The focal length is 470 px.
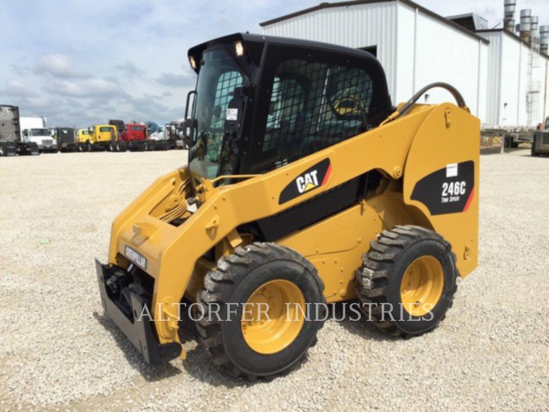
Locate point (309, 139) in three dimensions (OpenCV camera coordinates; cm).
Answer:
(27, -51, 368)

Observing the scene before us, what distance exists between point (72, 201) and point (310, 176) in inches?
362

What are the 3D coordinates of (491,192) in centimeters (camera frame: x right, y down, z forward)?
(529, -33, 1155)

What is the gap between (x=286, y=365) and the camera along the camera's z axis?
3.22 meters

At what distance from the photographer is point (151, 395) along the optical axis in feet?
10.2

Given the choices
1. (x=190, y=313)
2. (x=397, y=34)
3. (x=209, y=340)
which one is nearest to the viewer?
(x=209, y=340)

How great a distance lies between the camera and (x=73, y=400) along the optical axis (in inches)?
122

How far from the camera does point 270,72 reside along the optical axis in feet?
11.1

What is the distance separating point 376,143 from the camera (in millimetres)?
3660

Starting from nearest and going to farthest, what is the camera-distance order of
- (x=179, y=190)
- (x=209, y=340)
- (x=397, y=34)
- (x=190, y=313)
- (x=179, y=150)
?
(x=209, y=340) < (x=190, y=313) < (x=179, y=190) < (x=397, y=34) < (x=179, y=150)

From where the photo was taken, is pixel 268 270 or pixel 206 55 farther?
pixel 206 55

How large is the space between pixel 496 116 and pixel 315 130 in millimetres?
29954

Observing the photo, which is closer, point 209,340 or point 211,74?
point 209,340

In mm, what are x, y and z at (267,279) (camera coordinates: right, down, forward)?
(-43, 478, 3094)

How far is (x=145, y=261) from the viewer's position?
10.9ft

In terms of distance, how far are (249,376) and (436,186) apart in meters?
2.21

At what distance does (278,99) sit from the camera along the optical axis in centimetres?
348

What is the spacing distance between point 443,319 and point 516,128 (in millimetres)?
27187

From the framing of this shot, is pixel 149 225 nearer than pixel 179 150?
Yes

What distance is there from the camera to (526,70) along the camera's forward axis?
3328cm

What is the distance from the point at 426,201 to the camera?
4008mm

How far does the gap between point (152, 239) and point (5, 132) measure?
3330 cm

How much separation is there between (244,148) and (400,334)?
1.93m
